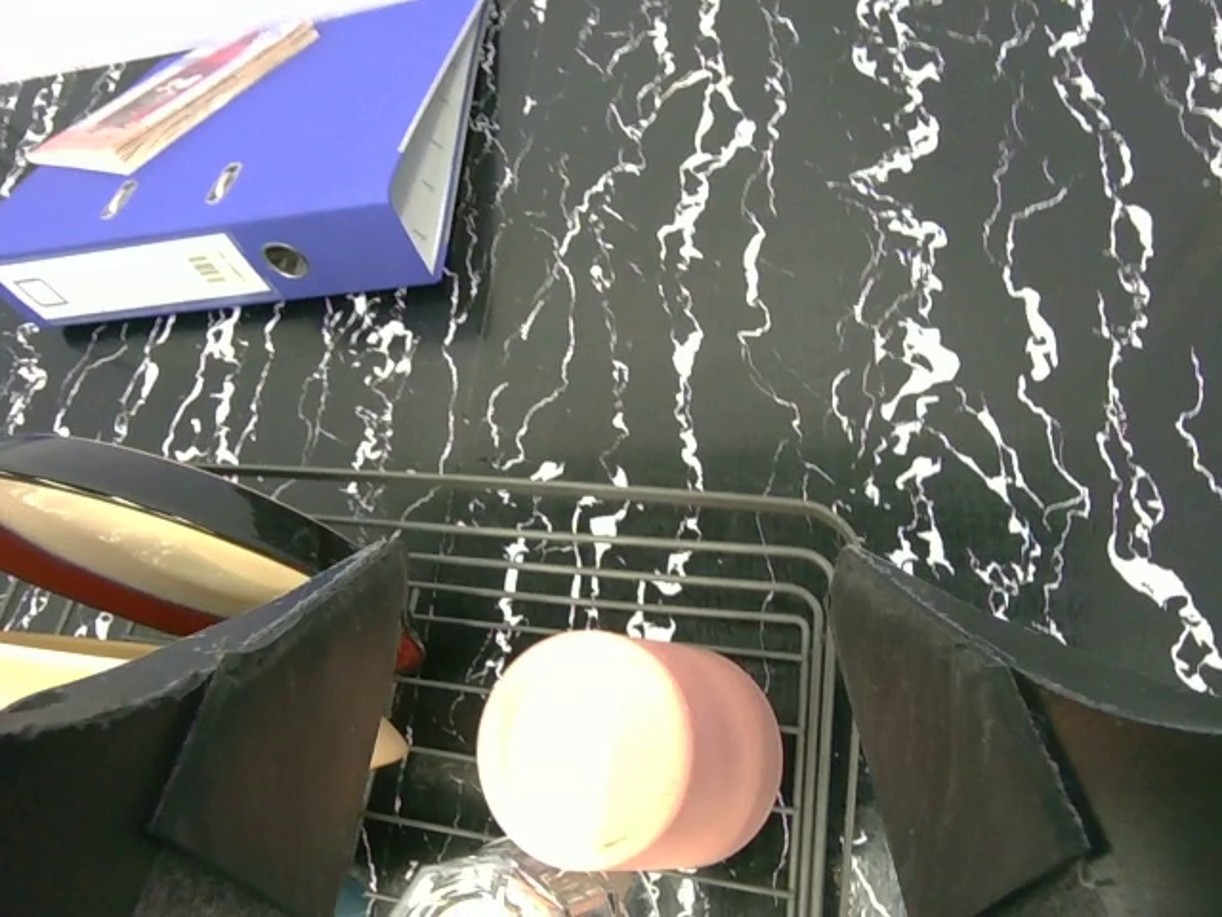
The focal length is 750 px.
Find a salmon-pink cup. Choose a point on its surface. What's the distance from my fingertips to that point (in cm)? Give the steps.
Where the fingertips would meet: at (609, 564), depth ~ 14.9 cm
Salmon-pink cup: at (631, 753), depth ~ 19.1 cm
Ahead = object depth - fingertip depth = 19.1 - 14.9 = 4.2 cm
Right of the fingertips ~ 0.5 cm
Down from the fingertips ~ 5.4 cm
Straight-line distance = sqrt(ahead**2 + right**2 + down**2) = sqrt(4.2**2 + 0.5**2 + 5.4**2) = 6.9 cm
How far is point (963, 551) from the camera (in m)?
0.338
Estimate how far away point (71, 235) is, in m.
0.465
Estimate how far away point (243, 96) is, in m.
0.535
